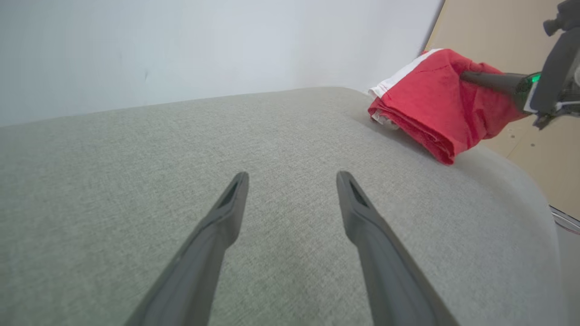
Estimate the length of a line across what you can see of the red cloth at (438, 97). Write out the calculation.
True size: about 13.2 cm
Endpoints: (417, 65), (471, 147)
Apparent size = sqrt((471 - 417)^2 + (147 - 65)^2) = 98 px
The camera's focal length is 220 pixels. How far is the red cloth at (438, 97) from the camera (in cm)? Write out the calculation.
Distance from the camera = focal length * true size / apparent size = 220 * 13.2 / 98 = 29.6 cm
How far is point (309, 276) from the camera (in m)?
0.116
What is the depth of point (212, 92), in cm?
49.7
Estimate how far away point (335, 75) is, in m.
0.765
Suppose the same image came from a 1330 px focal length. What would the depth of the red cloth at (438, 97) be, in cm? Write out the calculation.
Distance from the camera = focal length * true size / apparent size = 1330 * 13.2 / 98 = 179.1 cm
